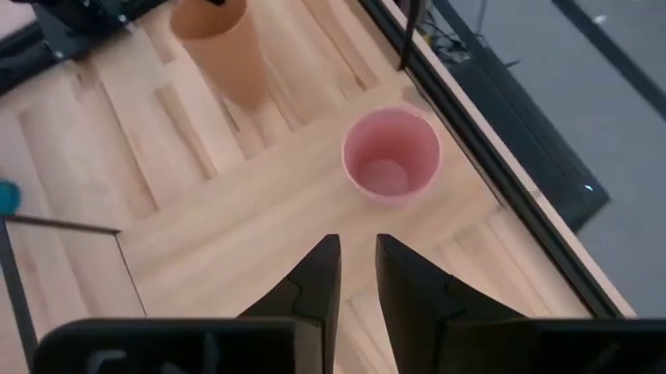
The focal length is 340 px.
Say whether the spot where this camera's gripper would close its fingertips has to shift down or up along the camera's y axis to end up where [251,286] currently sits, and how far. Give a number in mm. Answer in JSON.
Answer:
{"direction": "down", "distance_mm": 90}

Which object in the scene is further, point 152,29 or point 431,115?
point 152,29

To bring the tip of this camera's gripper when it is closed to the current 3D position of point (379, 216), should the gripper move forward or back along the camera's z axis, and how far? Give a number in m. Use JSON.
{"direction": "forward", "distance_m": 0.271}

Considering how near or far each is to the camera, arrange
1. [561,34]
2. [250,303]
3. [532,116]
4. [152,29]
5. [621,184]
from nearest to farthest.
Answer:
[250,303] < [152,29] < [532,116] < [621,184] < [561,34]

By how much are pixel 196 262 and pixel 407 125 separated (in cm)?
27.8

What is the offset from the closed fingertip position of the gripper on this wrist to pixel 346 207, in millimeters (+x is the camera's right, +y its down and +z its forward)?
(6, 2, 277)

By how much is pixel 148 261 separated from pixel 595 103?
5.181 ft

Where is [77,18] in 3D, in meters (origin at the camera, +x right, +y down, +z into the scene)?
(-0.361, -0.244, 0.476)

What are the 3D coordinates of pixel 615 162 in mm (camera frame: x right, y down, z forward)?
(1045, -98, 1227)

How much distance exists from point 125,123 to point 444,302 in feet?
1.77

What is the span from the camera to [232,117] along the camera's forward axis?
466 millimetres

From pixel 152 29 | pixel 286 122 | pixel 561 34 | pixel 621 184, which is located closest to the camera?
pixel 286 122

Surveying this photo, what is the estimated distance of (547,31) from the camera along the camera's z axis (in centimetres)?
137.6

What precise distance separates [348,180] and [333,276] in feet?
1.05

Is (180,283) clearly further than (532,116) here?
No

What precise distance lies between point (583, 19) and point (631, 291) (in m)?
1.07

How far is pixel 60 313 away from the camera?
1.423 ft

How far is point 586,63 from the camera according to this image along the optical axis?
1328mm

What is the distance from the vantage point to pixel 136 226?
40.5cm

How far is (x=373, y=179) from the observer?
0.39m

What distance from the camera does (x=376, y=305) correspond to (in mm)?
394

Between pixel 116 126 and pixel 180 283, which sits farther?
pixel 116 126

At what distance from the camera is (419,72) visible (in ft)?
1.46

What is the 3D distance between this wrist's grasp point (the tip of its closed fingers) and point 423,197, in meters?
0.29

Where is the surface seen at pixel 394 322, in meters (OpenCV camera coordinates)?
(0.016, 0.034, 0.085)

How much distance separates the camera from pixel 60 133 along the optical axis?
495 millimetres

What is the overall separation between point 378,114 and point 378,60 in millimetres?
210
